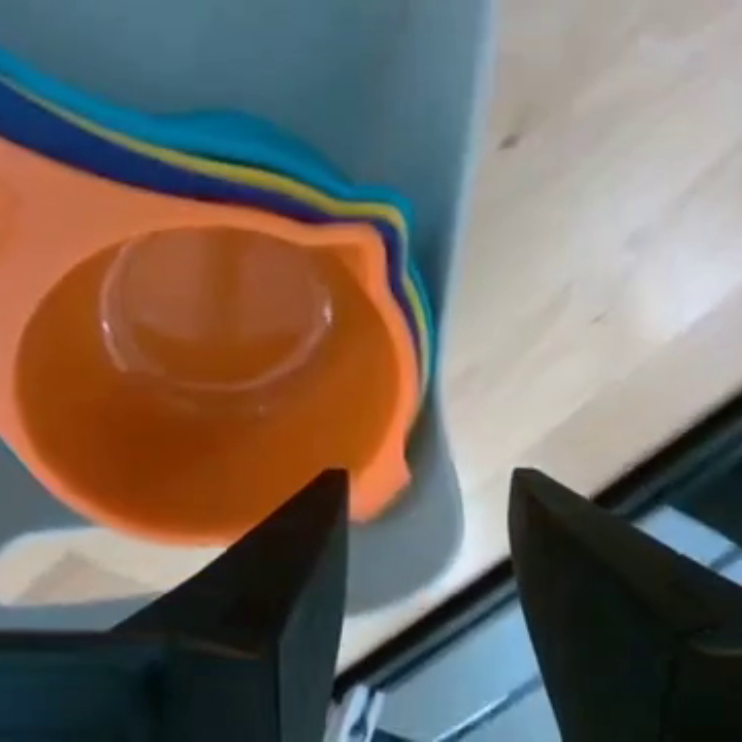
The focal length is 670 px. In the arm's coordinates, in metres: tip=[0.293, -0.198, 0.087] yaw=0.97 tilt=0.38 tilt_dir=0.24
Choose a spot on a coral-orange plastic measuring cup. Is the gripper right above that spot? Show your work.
Coral-orange plastic measuring cup: at (205, 382)
Going straight down, the gripper lands at: (316, 284)
Offset right in the picture ≈ -0.032 m
Offset up in the picture ≈ -0.026 m
Picture right, in the arm's axes = (cos(yaw), sin(yaw)) = (cos(0.97), sin(0.97)) = (0.565, 0.825)
Picture up, in the arm's axes = (-sin(yaw), cos(yaw)) = (-0.825, 0.565)
Move = offset right × picture right + offset up × picture up = -0.032 × (0.565, 0.825) + (-0.026) × (-0.825, 0.565) = (0.003, -0.041) m
Goal = tip + move = (0.293, -0.198) + (0.003, -0.041) = (0.296, -0.239) m
Distance to move = √(0.003² + (-0.041)²) = 0.041 m
Lined up (within 0.02 m)? 0.041 ≥ 0.02, so no
